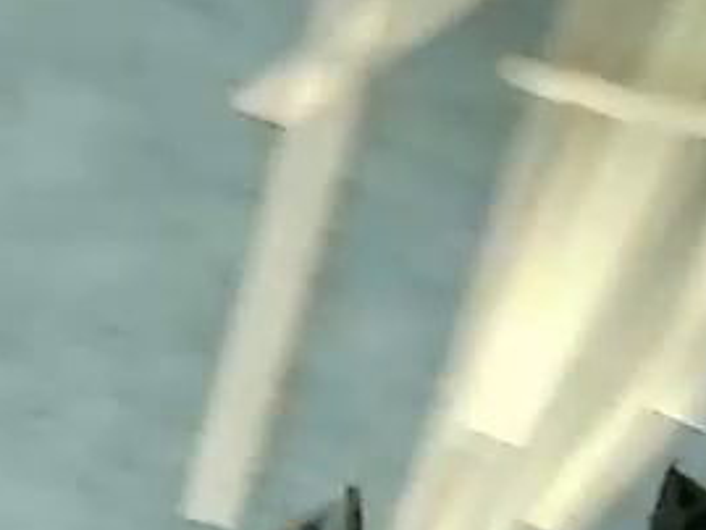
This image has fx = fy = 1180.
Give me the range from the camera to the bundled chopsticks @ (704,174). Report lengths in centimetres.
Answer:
roughly 21.3 centimetres
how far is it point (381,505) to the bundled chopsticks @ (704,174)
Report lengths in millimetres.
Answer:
roughly 96 millimetres
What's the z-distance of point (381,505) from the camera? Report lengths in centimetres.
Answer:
roughly 24.9 centimetres
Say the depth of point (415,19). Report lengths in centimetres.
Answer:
roughly 24.5 centimetres
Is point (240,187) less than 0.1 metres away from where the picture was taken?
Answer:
nope
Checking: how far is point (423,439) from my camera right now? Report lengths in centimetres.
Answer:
roughly 24.4 centimetres
